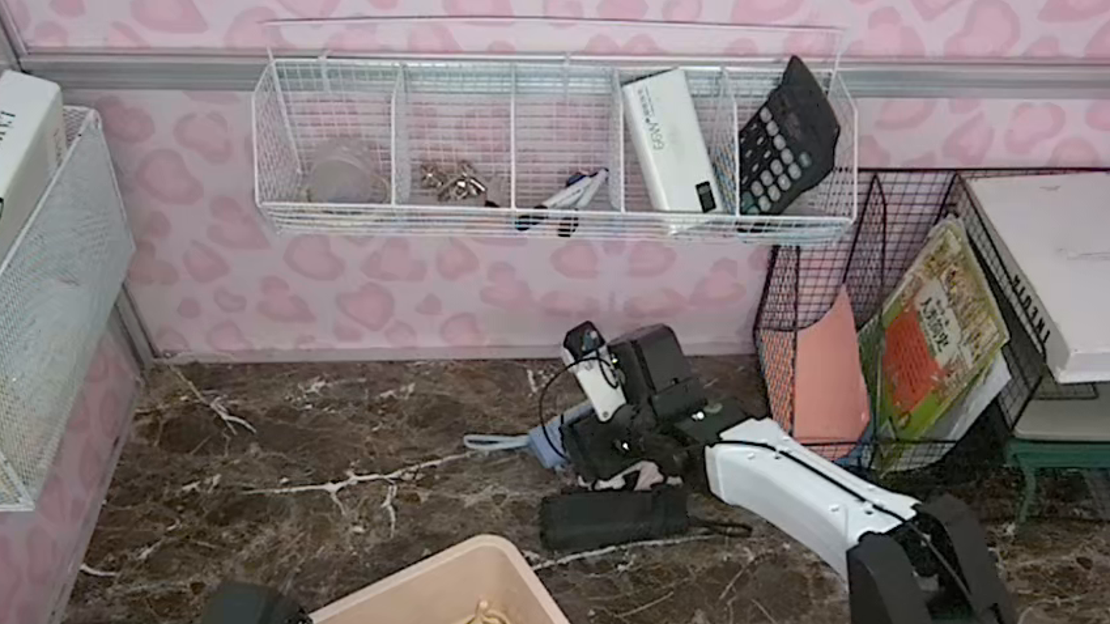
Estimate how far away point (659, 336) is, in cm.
84.9
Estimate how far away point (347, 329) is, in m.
1.251
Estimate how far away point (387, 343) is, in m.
1.267
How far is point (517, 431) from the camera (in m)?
1.150
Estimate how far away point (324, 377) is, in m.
1.216
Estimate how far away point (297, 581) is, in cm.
102.8
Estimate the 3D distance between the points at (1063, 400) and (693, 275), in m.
0.446
